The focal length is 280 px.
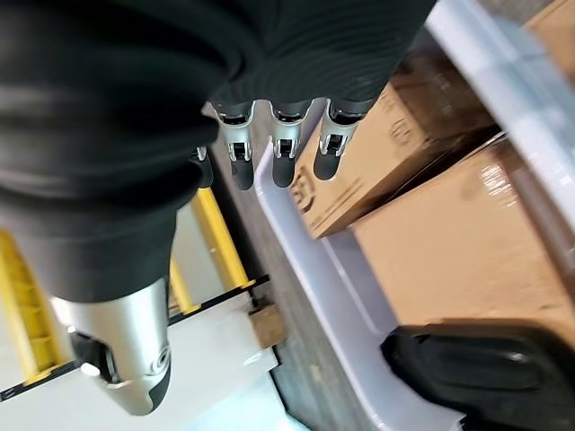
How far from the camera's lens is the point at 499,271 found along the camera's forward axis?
0.299 meters

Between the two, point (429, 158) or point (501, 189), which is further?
point (429, 158)

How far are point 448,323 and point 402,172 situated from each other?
0.206 metres

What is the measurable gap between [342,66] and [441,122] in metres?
0.289

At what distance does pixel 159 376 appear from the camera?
80mm

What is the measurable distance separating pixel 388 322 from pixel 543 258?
285 mm

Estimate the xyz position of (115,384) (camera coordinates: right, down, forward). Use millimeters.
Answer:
(-42, 42, 75)

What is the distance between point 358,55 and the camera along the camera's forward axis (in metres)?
0.071

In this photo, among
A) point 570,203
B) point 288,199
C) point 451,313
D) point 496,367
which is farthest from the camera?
point 288,199

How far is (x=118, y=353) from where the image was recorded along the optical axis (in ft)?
0.230

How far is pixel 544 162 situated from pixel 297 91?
20.0 cm

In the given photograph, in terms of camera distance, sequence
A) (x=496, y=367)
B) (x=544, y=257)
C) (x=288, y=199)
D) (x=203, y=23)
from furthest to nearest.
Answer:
(x=288, y=199) → (x=496, y=367) → (x=544, y=257) → (x=203, y=23)

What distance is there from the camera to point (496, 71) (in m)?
0.189

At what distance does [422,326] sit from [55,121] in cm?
46.5

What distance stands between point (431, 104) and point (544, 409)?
0.332 meters

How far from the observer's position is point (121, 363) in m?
0.072

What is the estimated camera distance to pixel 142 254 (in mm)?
61

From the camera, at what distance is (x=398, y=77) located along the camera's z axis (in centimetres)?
30.9

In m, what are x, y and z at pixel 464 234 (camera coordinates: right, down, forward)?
(0.219, 0.007, 0.324)

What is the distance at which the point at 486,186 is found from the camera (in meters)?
0.291

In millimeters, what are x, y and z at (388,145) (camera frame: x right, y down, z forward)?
(131, -97, 325)

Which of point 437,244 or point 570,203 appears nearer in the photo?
point 570,203

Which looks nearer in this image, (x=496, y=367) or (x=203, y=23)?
(x=203, y=23)
